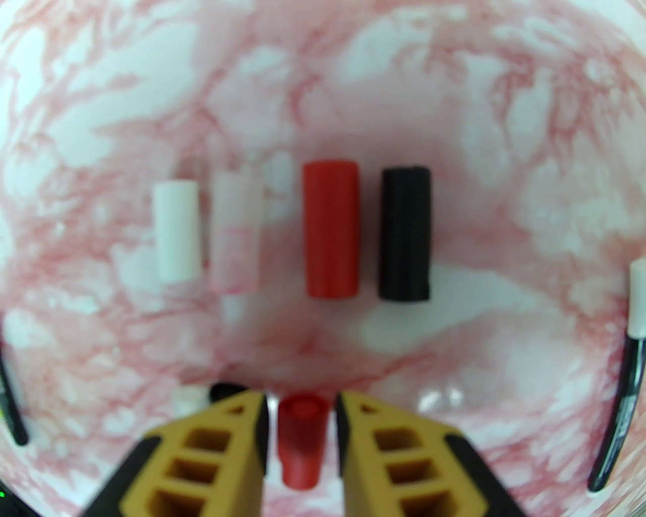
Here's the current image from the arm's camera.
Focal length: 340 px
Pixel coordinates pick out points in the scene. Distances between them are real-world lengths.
- need distance the spot at (x=427, y=260) to the spot at (x=276, y=227)
Answer in a sentence.
- Going straight from the spot at (x=427, y=260) to the spot at (x=276, y=227) covers 1.9 inches.
- Is the spot at (x=237, y=244) less than 6 inches out from the lens? (Y/N)
- Y
- What depth would a depth sensor at the camera report for the spot at (x=276, y=227)? Answer in a sentence.
- Relative to the camera, the spot at (x=276, y=227) sits at a depth of 4.2 inches.
- Camera-to-small red pen cap at (x=303, y=438) range? Answer in a sentence.
- The small red pen cap at (x=303, y=438) lies at roughly 3.8 inches from the camera.
- Compute the depth of the spot at (x=290, y=349) in camera coordinates. Answer in a sentence.
- The spot at (x=290, y=349) lies at roughly 4.3 inches from the camera.
- Please compute the straight-line distance between the small red pen cap at (x=303, y=438) and the spot at (x=331, y=198). Answer in a sentence.
- The distance of the small red pen cap at (x=303, y=438) from the spot at (x=331, y=198) is about 3.0 inches.
- Let me know the depth of the spot at (x=443, y=163). Answer in a sentence.
- The spot at (x=443, y=163) appears at a camera distance of 3.9 inches.
